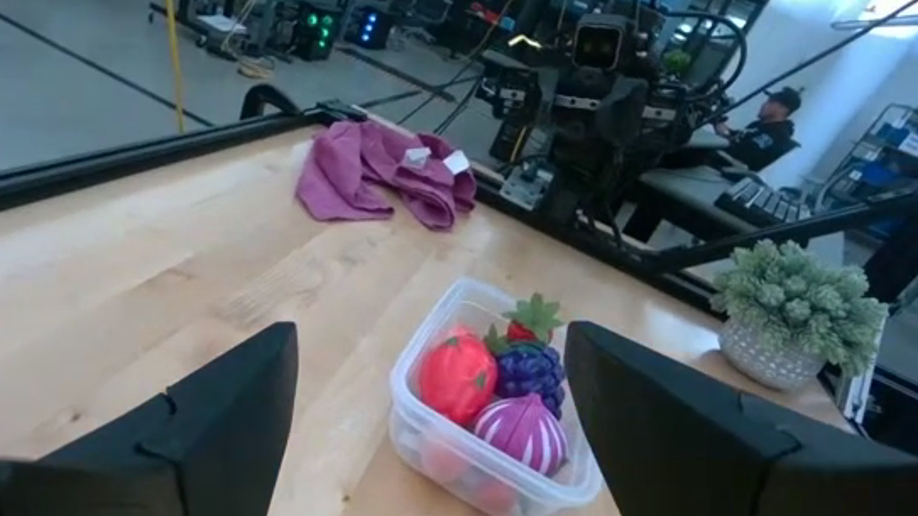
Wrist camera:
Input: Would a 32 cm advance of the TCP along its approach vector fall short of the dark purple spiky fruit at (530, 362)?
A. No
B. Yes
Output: A
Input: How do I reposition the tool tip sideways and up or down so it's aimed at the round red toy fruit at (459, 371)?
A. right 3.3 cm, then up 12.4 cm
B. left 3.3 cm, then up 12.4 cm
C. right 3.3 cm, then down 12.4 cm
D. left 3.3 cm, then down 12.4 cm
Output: C
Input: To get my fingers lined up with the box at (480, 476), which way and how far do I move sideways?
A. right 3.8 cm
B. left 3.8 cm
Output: A
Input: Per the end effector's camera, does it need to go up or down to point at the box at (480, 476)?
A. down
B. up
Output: A
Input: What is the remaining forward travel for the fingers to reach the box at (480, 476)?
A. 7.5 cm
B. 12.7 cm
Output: B
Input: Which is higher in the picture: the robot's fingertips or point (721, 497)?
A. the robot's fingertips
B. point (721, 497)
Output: A
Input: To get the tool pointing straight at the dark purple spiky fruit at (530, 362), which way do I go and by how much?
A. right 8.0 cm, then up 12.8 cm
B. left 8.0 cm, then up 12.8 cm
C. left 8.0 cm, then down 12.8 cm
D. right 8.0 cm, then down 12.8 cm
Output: D
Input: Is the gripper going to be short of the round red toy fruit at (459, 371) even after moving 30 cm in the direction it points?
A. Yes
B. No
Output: B
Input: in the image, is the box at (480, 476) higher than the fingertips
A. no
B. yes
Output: A
